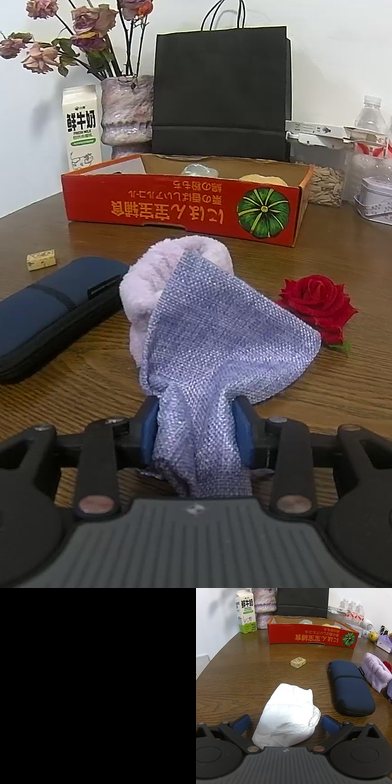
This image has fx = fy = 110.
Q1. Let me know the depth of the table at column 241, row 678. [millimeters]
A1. Approx. 218 mm

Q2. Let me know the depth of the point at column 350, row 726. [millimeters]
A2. Approx. 87 mm

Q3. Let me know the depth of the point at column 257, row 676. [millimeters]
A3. Approx. 224 mm

